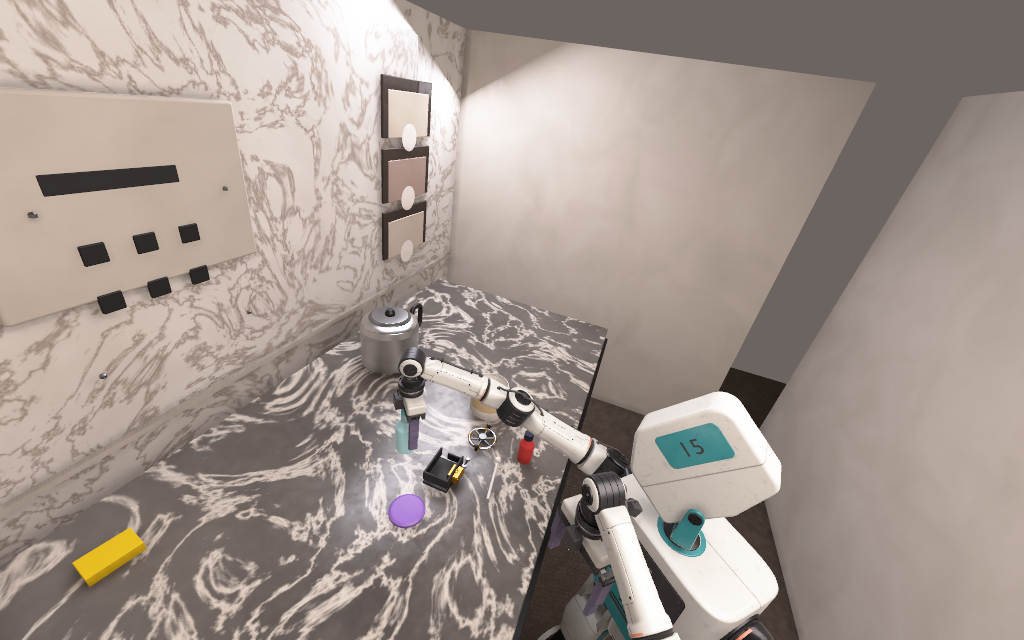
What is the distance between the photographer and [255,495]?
1.181 metres

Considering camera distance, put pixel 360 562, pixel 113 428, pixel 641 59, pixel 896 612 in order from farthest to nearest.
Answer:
pixel 641 59, pixel 896 612, pixel 113 428, pixel 360 562

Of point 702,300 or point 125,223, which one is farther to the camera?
point 702,300

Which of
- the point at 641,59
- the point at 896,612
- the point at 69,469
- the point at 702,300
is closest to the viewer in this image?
the point at 69,469

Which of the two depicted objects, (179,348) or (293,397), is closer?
(179,348)

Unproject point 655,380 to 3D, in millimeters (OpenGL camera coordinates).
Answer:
(1086, -458, -2993)

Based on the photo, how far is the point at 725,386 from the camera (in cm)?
369.1

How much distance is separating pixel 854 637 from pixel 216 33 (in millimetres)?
3127

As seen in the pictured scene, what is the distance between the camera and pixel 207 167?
1.222m

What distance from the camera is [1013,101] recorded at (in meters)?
1.616

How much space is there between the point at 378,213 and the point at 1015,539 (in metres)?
2.704

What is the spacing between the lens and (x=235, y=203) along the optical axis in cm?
133.8

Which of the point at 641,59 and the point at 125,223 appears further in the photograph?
the point at 641,59

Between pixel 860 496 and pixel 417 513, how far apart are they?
195.2cm

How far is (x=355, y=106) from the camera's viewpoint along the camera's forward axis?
5.861ft

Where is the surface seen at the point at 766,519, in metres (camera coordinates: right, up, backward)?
(1.578, -1.237, -2.454)

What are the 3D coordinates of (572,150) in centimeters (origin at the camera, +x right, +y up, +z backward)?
(38.6, 108.1, -252.4)

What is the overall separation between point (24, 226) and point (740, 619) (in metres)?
1.704

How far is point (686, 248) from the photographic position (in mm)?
2534

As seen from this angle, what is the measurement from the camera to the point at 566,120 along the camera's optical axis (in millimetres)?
2464

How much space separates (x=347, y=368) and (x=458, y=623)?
111.3 centimetres

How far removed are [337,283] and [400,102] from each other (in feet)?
3.222

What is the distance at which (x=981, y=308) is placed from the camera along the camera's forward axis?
4.837 feet
